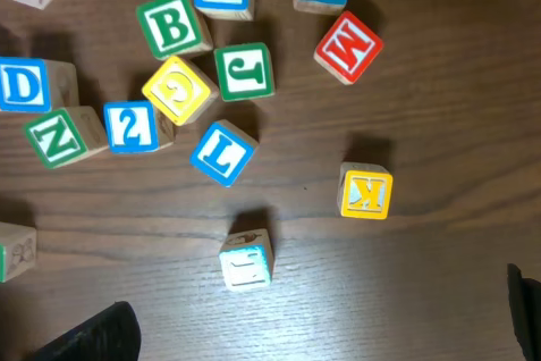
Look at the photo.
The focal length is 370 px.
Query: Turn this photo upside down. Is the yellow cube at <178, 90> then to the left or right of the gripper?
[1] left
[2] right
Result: 2
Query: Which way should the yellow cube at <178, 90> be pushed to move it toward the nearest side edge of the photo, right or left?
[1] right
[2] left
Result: 2
